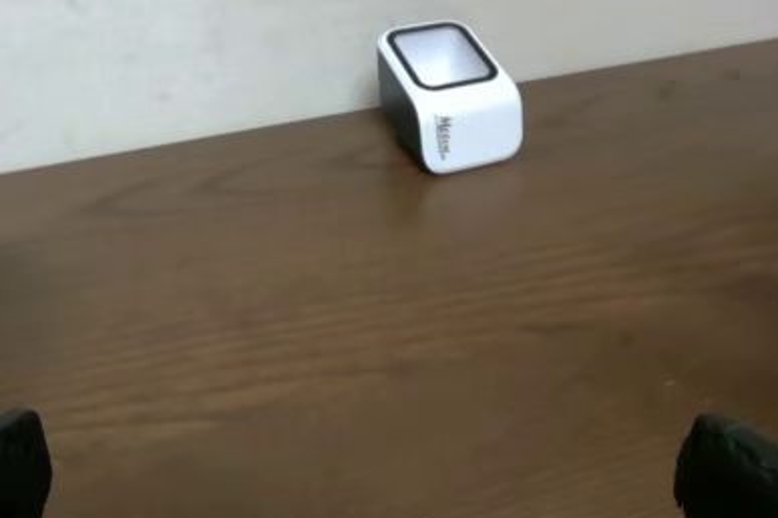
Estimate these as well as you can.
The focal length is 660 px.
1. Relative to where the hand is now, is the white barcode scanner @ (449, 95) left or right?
Right.
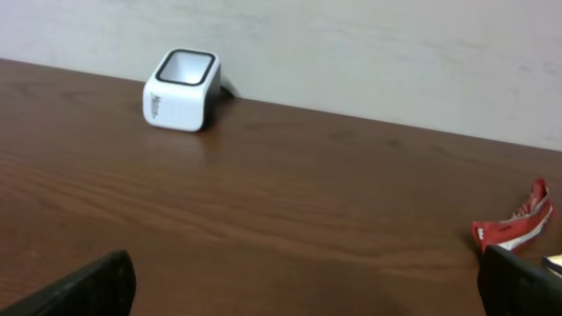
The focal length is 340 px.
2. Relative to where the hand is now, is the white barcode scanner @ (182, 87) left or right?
Left.
